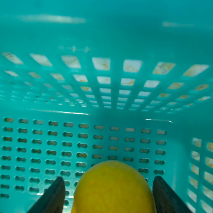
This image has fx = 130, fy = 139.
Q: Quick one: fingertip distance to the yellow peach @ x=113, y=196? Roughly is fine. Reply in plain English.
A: Distance from the claw tips to the yellow peach @ x=113, y=196 is estimated at 0.02m.
